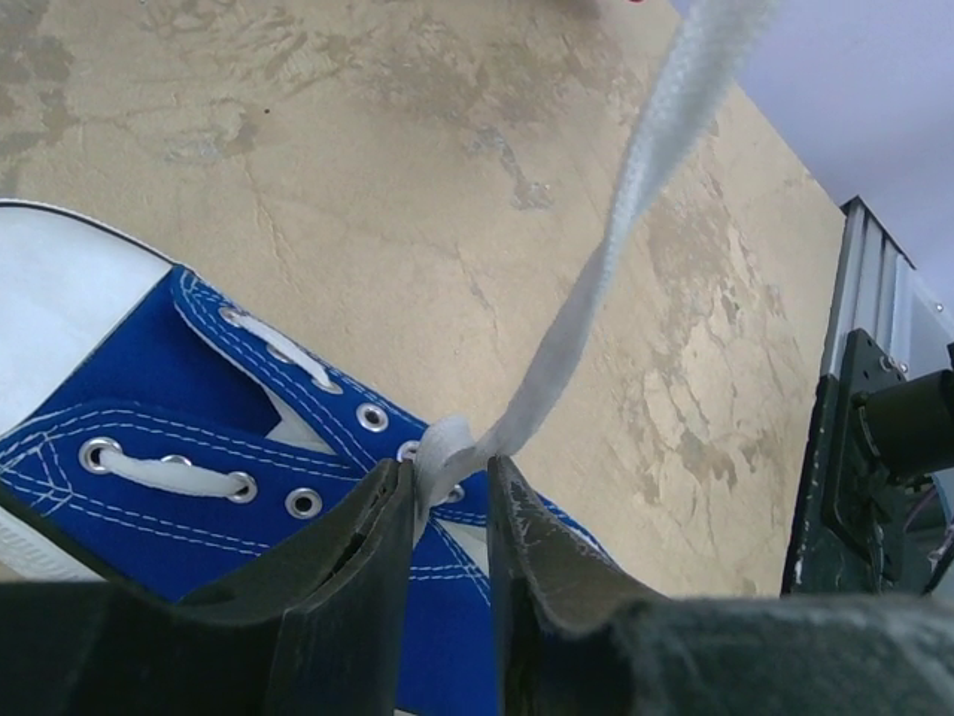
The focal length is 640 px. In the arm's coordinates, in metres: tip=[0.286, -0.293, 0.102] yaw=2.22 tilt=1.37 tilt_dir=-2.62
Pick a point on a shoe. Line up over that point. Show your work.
Shoe: at (122, 431)
Spot straight below the gripper: (315, 549)
Gap right in the image: about -0.067 m
Gap up in the image: about 0.013 m
Image right, in the arm's axes = (cos(yaw), sin(yaw)) = (cos(2.22), sin(2.22)) = (-0.605, 0.797)
Image up, in the arm's axes = (-sin(yaw), cos(yaw)) = (-0.797, -0.605)
Move = gap right * image right + gap up * image up = -0.067 * (-0.605, 0.797) + 0.013 * (-0.797, -0.605) = (0.030, -0.061) m
Goal = tip + move = (0.286, -0.293) + (0.030, -0.061) = (0.316, -0.354) m
Distance to move = sqrt(0.030^2 + (-0.061)^2) = 0.068 m
Already lined up (within 0.02 m)? 0.068 >= 0.02, so no
